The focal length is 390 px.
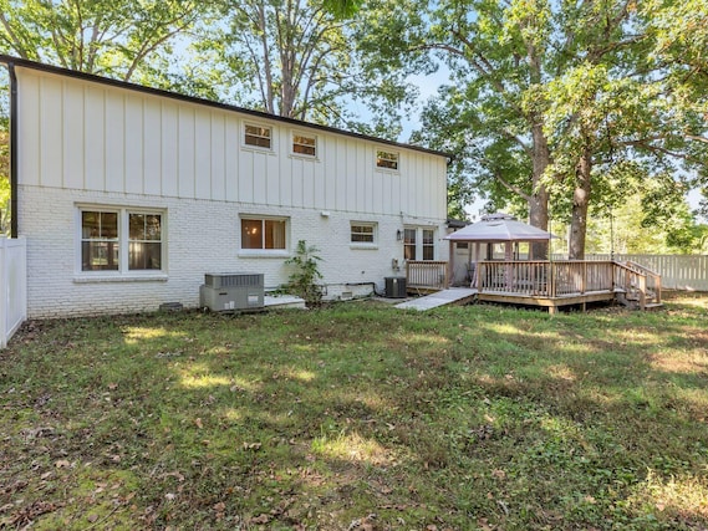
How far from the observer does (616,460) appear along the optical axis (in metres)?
2.96

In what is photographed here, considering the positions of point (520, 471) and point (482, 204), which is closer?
point (520, 471)

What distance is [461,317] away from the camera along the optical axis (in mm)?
9005

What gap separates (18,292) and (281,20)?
17.6 metres

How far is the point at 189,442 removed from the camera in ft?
10.3

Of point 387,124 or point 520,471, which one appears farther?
point 387,124

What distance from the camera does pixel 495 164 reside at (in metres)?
17.6

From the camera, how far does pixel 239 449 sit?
9.96ft

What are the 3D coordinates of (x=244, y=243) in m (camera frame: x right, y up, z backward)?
(-3.04, 0.62, -10.86)

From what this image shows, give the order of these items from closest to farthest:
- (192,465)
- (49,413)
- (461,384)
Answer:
(192,465), (49,413), (461,384)

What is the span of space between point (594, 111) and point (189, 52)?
731 inches

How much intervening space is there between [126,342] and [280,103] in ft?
57.0

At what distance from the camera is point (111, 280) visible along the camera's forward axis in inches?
345

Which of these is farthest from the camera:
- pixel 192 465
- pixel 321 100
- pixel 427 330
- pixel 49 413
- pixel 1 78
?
pixel 321 100

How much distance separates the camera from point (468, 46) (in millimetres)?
15370

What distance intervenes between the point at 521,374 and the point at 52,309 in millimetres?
8972

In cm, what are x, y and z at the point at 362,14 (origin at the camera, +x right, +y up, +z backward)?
(37, 1061, -1662)

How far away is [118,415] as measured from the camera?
3588 mm

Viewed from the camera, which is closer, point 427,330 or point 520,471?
point 520,471

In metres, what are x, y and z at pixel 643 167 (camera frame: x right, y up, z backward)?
(11.18, 3.79, -15.34)

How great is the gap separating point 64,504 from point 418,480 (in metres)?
2.22

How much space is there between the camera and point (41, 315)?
8.02m

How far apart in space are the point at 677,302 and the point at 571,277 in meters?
4.84
